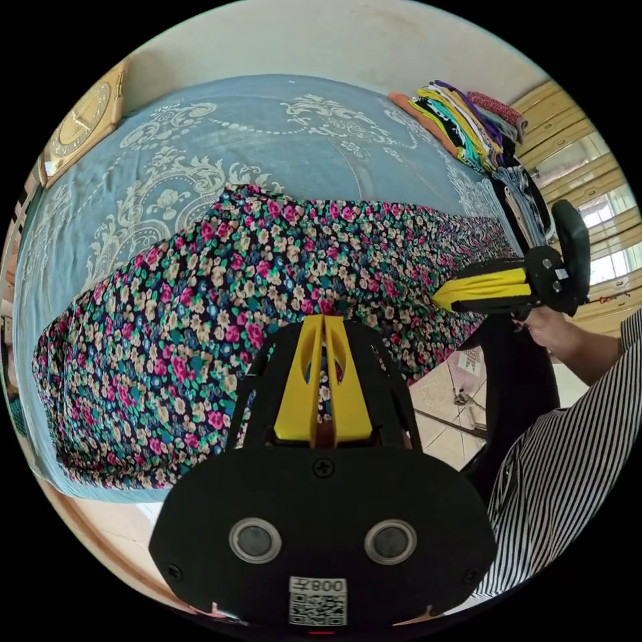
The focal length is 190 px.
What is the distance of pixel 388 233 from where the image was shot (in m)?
0.237

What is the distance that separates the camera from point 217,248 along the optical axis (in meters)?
0.167

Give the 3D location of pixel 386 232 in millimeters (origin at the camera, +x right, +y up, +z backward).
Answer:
(86, 132, -237)

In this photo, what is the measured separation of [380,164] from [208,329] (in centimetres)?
41.9

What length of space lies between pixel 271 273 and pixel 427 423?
3.908 ft

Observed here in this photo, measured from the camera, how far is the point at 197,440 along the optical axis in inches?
5.63

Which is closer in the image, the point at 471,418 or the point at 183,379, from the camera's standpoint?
the point at 183,379

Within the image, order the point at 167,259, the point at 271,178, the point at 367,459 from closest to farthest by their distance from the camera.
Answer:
the point at 367,459 → the point at 167,259 → the point at 271,178

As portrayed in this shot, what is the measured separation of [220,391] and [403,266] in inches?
10.36

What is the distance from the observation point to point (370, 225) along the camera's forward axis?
230mm

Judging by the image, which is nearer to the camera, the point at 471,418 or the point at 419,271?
the point at 419,271

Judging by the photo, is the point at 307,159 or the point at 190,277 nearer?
the point at 190,277

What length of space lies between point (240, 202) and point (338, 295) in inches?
6.38

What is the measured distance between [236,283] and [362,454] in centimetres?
17.6

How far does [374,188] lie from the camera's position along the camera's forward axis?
269 mm

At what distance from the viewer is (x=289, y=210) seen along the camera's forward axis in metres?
0.195

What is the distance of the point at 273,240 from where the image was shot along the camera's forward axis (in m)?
0.185

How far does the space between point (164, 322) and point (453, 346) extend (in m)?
0.355

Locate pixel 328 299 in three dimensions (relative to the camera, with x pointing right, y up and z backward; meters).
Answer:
(0.004, 0.029, -0.197)

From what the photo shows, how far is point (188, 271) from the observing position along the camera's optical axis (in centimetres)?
15.5

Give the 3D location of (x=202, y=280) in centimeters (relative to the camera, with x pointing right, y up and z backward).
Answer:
(-11.9, 4.5, -15.9)

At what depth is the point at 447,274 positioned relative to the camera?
0.262m

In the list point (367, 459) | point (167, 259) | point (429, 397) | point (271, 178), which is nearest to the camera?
point (367, 459)
